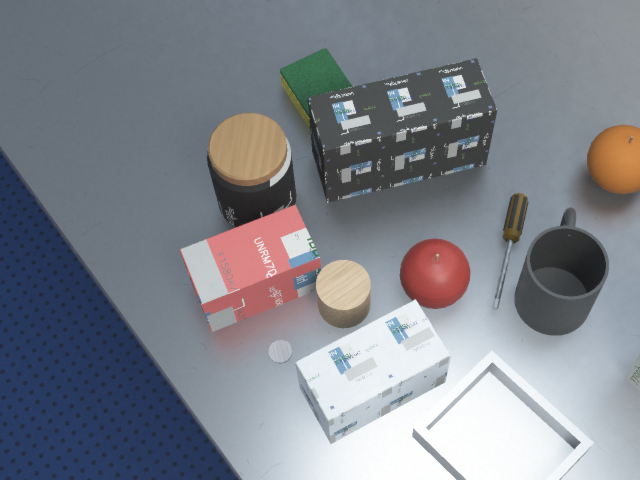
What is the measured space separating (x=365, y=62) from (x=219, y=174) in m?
0.263

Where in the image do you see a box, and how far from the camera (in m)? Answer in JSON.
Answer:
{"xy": [373, 371], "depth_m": 0.928}

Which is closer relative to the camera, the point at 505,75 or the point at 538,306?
the point at 538,306

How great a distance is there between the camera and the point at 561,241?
3.253 feet

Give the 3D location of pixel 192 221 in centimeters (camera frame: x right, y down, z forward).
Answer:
(-13.2, -1.9, 108.7)

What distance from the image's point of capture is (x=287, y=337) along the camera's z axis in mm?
1026

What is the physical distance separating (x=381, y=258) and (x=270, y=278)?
5.34 inches

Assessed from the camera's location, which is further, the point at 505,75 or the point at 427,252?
the point at 505,75

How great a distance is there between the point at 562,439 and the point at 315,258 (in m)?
0.282

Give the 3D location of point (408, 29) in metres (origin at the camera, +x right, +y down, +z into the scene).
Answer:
(0.100, -0.237, 1.185)

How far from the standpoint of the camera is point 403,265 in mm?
1006

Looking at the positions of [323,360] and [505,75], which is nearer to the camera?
[323,360]

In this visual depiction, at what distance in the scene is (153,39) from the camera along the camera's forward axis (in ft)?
3.911

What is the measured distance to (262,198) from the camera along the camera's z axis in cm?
101.1

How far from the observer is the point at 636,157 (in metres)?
1.029

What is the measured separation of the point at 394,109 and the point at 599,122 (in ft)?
0.820

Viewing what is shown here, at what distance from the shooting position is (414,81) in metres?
1.027

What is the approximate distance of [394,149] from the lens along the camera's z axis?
1027mm
